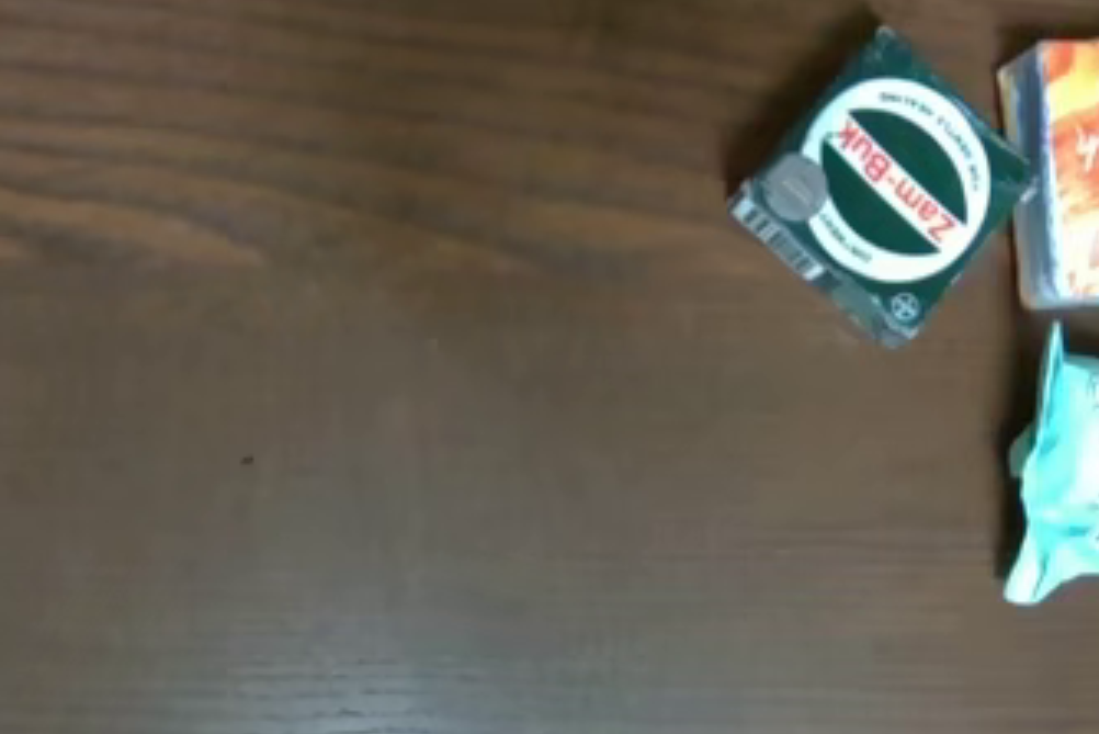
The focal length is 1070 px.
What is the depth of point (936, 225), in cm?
30.0
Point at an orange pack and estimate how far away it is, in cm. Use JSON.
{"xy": [1097, 97], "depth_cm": 29.9}
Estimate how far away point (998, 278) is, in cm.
32.9
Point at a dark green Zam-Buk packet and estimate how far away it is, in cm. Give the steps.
Pixel: (893, 182)
Opposite edges: (810, 280), (966, 102)
Apparent span = √((966 − 810)² + (280 − 102)²) = 237 px
Physical span ≈ 6.7 cm
Distance from the camera = focal length × physical span ÷ apparent span = 1070 × 6.7 ÷ 237 = 30.2 cm
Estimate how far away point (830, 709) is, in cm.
32.9
